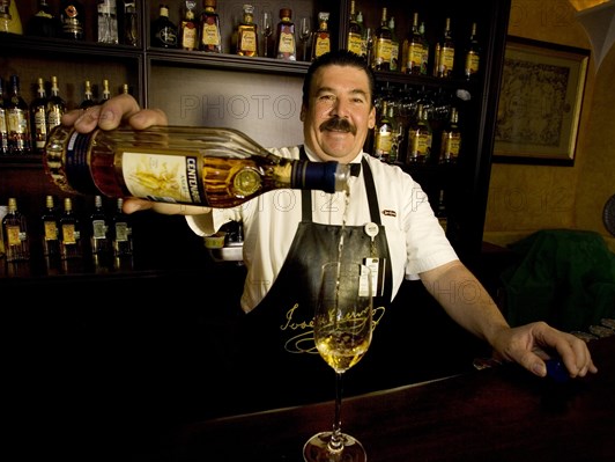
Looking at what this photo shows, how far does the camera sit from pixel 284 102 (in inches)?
99.9

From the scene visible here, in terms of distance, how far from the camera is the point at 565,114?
3466 mm

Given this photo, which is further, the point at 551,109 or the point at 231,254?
the point at 551,109

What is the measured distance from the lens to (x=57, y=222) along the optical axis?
2.06 m

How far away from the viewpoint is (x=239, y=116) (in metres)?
2.48

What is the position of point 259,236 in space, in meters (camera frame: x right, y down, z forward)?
(-0.16, 0.02, 1.49)

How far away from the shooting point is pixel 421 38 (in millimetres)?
2540

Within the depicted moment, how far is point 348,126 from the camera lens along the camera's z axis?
153 centimetres

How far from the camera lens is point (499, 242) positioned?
341 centimetres

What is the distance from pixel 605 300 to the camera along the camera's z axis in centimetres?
250

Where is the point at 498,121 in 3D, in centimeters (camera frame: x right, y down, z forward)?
(133, -77, 320)

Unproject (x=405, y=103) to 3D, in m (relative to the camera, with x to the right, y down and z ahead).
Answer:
(0.56, -0.73, 2.62)

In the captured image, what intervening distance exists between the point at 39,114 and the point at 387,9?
1.91 meters

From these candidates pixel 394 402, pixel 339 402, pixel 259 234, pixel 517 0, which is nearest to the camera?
pixel 339 402

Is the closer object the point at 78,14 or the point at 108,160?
the point at 108,160

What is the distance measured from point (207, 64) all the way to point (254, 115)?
486 mm

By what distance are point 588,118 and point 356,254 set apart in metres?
3.10

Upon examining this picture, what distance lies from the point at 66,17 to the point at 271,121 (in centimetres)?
109

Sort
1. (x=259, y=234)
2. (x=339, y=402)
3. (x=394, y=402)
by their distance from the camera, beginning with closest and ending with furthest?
(x=339, y=402)
(x=394, y=402)
(x=259, y=234)

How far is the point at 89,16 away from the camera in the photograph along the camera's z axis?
2112 mm

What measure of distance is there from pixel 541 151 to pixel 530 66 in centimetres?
63

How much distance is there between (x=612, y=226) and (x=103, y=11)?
142 inches

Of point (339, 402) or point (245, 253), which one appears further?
point (245, 253)
